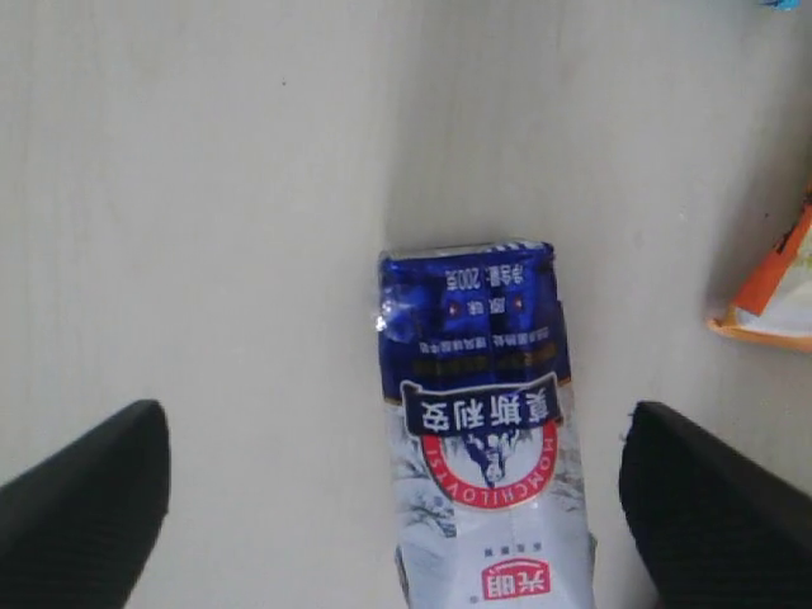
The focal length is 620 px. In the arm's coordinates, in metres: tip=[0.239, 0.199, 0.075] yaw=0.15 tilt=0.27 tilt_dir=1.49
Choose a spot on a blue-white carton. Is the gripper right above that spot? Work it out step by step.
Blue-white carton: at (480, 406)
Spot straight below the gripper: (387, 377)
Gap right in the picture ≈ 0.024 m
Gap up in the picture ≈ -0.005 m
Picture right, in the arm's axes = (cos(yaw), sin(yaw)) = (cos(0.15), sin(0.15)) = (0.989, 0.149)
Picture up, in the arm's axes = (-sin(yaw), cos(yaw)) = (-0.149, 0.989)
Move = gap right * picture right + gap up * picture up = 0.024 * (0.989, 0.149) + (-0.005) * (-0.149, 0.989) = (0.024, -0.001) m
Target = tip + move = (0.239, 0.199) + (0.024, -0.001) = (0.263, 0.198) m
Length of the move = sqrt(0.024^2 + (-0.001)^2) = 0.024 m
Lined up (within 0.02 m)? 0.024 >= 0.02, so no
